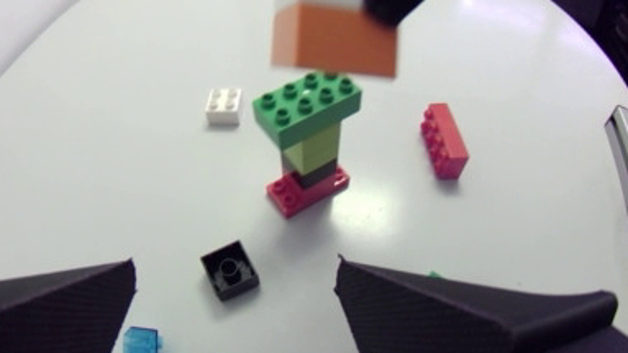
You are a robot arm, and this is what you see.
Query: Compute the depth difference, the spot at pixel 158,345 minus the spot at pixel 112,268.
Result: 12.2cm
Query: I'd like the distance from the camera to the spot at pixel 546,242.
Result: 28.3cm
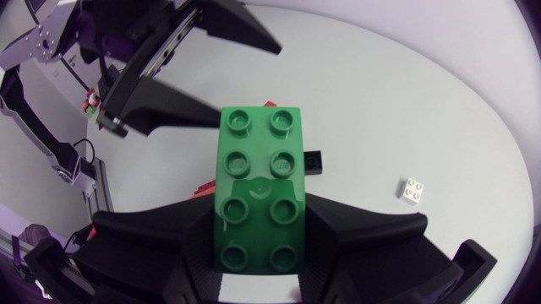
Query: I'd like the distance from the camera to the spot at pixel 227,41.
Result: 58.6cm
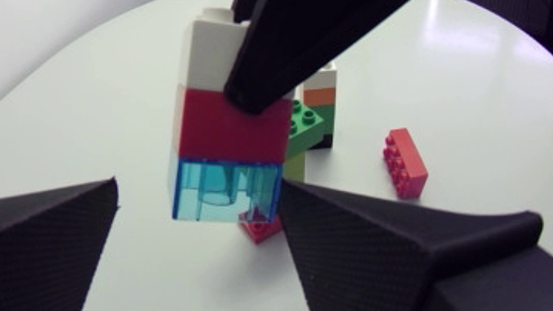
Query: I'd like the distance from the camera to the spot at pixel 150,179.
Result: 34.4cm
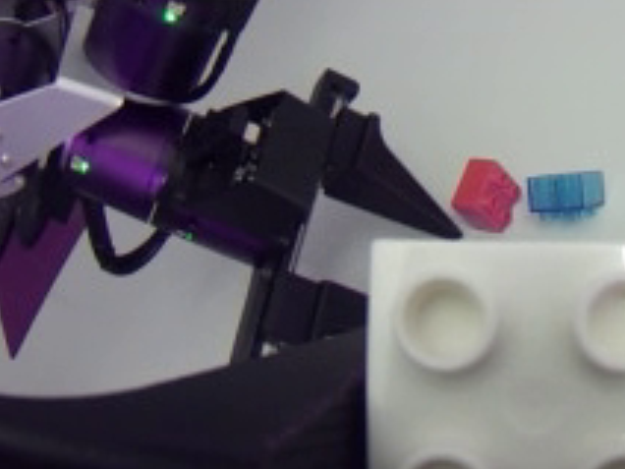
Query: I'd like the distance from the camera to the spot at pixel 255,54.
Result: 69.0cm
